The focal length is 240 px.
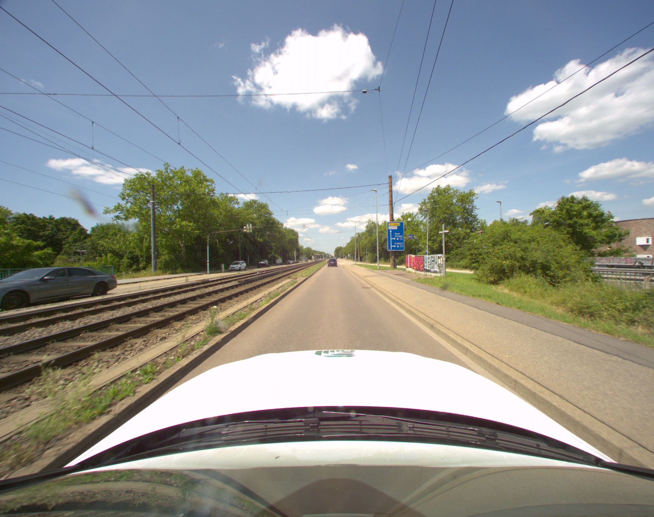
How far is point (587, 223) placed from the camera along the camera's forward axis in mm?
22193

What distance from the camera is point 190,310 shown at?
7.17m

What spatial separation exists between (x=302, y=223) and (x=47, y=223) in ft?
218

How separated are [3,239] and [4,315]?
15398mm

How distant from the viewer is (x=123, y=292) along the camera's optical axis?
11792 mm

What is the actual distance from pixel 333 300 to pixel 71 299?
10313 millimetres

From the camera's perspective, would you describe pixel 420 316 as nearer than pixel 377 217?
Yes

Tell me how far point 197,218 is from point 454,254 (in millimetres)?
42119

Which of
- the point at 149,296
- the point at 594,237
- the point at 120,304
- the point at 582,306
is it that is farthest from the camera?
the point at 594,237

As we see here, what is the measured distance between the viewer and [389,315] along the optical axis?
21.3 ft

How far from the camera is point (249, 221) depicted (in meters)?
58.6

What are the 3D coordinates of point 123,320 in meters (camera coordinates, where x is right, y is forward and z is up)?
(-5.64, 6.63, -1.70)

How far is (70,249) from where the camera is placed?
5346 centimetres

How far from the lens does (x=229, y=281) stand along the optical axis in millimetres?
17845

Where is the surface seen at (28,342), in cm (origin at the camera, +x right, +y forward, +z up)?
(-563, 454, -156)

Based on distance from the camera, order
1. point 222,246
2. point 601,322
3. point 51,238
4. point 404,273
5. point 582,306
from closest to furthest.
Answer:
1. point 601,322
2. point 582,306
3. point 404,273
4. point 222,246
5. point 51,238

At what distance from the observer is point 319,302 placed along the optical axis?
27.4 ft

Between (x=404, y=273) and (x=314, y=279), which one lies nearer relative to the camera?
(x=314, y=279)

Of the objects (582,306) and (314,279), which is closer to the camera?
(582,306)

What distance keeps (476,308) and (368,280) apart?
8863 millimetres

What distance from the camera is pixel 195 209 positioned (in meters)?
37.5

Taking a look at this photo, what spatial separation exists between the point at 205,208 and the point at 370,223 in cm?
5255

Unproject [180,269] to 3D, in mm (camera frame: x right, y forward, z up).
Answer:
(-20965, 33908, -1761)
